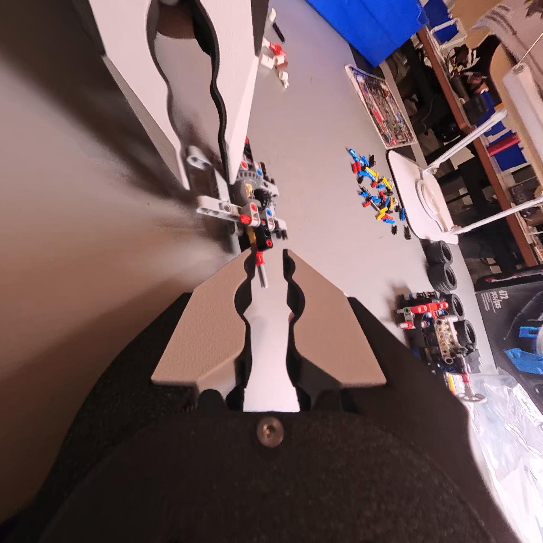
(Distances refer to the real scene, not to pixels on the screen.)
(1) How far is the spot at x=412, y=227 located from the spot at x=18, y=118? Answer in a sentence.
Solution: A straight line from the spot at x=412, y=227 to the spot at x=18, y=118 would be 43.9 cm long.
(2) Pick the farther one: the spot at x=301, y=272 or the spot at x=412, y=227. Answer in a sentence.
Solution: Between the spot at x=301, y=272 and the spot at x=412, y=227, the greater distance from the camera belongs to the spot at x=412, y=227.
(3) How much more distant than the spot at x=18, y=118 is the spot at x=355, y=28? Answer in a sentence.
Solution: Taking the spot at x=18, y=118 as the reference, the spot at x=355, y=28 is farther away by 30.6 cm.
